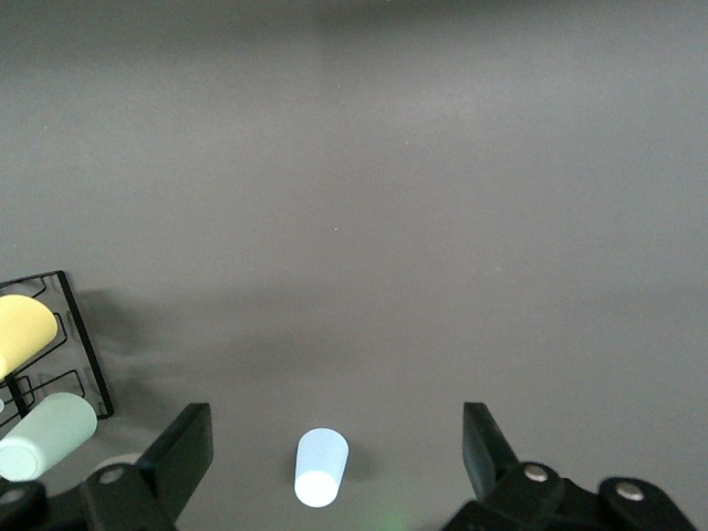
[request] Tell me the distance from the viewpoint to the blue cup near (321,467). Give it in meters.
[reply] 0.558 meters.
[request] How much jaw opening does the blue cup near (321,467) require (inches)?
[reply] 2.6 inches.
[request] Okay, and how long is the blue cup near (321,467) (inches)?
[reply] 4.1 inches.
